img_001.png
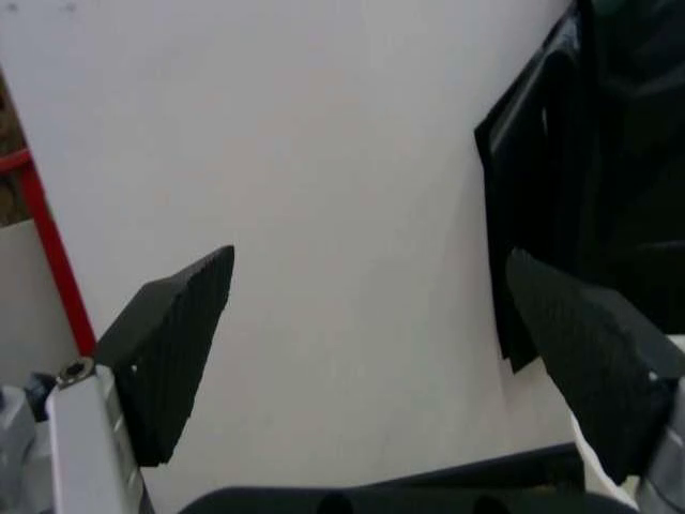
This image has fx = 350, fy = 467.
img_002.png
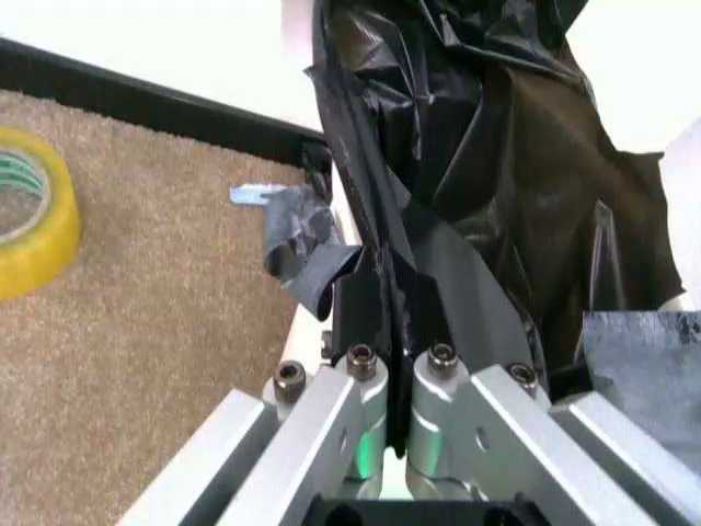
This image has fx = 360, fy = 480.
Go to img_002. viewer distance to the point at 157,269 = 38 centimeters
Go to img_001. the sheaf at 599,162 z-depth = 44 centimeters
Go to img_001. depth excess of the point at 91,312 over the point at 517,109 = 10 centimeters
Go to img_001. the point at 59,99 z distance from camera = 47 centimeters
